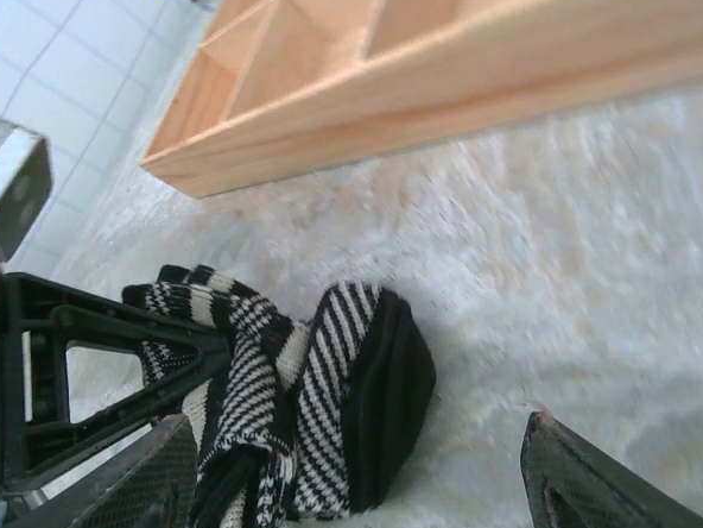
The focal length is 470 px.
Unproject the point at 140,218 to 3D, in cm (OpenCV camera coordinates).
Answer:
(-20.4, -4.4, 44.7)

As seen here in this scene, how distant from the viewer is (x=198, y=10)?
712 millimetres

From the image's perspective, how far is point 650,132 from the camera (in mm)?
151

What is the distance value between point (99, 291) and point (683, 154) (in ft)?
1.500

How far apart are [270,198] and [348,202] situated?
0.076m

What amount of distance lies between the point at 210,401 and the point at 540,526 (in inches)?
4.60

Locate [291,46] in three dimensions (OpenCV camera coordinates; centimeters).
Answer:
(-3.9, -14.2, 30.4)

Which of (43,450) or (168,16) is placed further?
(168,16)

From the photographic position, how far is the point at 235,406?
15.4 cm

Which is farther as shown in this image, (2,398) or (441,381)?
(441,381)

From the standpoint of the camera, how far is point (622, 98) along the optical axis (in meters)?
0.161

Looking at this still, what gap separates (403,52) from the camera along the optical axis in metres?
0.173

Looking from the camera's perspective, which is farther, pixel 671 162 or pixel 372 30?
pixel 372 30

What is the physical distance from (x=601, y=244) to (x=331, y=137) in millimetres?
139

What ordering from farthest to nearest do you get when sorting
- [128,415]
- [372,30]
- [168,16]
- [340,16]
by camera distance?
[168,16], [340,16], [372,30], [128,415]

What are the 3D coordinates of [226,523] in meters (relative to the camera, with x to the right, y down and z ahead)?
(-0.039, 0.080, 0.141)

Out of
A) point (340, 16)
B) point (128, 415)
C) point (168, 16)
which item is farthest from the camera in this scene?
point (168, 16)

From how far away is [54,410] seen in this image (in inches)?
5.49

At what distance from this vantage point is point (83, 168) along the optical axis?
2.156 feet

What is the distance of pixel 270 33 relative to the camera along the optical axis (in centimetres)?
29.2

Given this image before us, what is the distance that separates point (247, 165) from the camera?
29.2 centimetres

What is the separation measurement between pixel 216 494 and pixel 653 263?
14.9 cm

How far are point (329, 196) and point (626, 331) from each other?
0.162 meters
